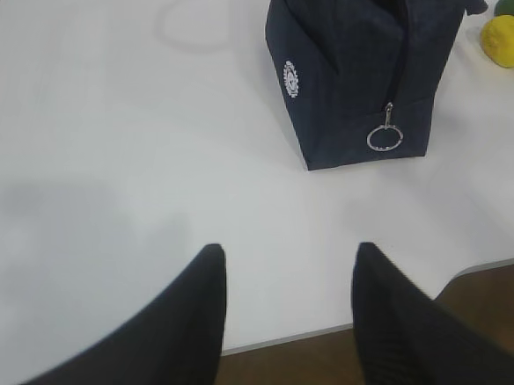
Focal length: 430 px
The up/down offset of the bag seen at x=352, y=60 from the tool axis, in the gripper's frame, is 27 mm up.
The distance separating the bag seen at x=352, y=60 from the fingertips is 230 mm.
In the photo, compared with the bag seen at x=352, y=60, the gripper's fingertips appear lower.
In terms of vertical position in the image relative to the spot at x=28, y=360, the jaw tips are further up.
